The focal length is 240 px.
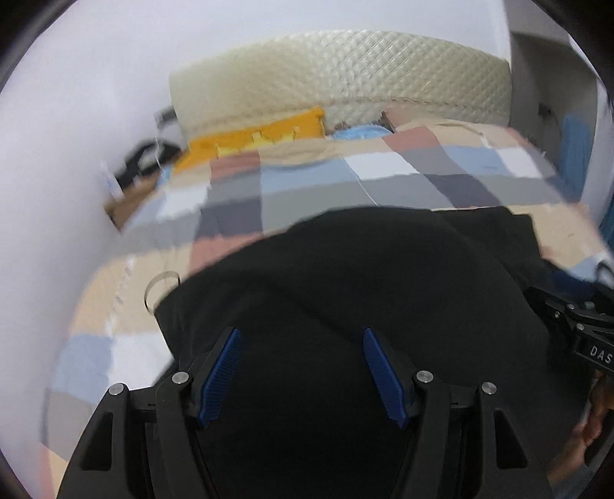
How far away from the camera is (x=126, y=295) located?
0.426 m

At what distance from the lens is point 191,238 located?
51.9 cm

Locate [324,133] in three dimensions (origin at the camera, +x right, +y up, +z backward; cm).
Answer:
(8.3, 51.3, -80.5)

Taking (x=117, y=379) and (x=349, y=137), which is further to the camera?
(x=349, y=137)

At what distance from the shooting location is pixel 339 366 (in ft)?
0.363

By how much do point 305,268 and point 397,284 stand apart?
57 mm

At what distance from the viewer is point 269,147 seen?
697 mm

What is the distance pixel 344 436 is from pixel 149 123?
1.528 m

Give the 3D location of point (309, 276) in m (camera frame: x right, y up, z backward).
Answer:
(0.004, -0.005, -0.140)

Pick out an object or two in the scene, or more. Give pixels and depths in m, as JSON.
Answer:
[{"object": "checkered quilt", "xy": [384, 180], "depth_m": 0.564}, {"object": "large black garment", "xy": [345, 276], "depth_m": 0.138}]

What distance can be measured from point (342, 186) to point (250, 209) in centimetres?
23.9

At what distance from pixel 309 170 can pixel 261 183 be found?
0.477ft

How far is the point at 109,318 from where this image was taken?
15.18 inches

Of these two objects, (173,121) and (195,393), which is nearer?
(195,393)

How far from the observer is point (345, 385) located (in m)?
0.103

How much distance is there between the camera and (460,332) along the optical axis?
112 millimetres

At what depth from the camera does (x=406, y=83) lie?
2.375 feet

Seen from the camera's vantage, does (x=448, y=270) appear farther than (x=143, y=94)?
No
